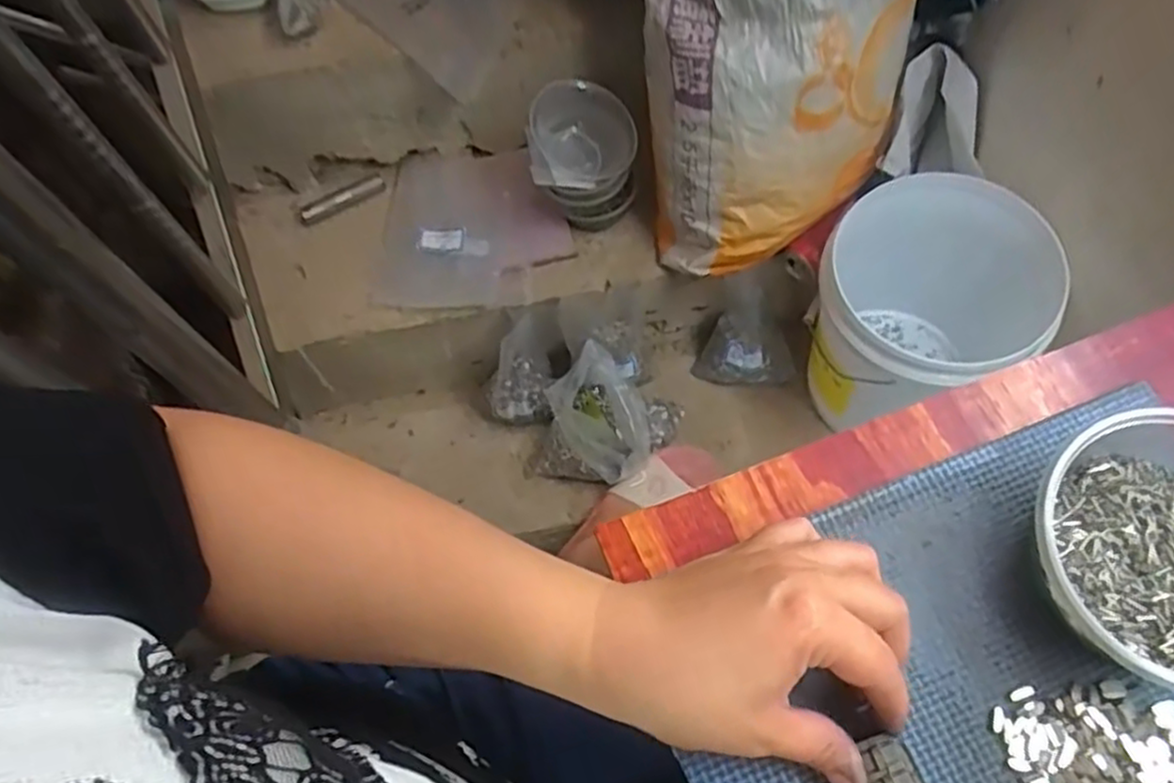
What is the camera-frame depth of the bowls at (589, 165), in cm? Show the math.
Opposite edges: (583, 80), (583, 230)
Real span across the view ≈ 18.5 cm
Span in pixels = 230 - 80 = 150 px
Focal length ≈ 740 px
Depth = focal length · real span / span in pixels = 740 · 18.5 / 150 = 91.3 cm
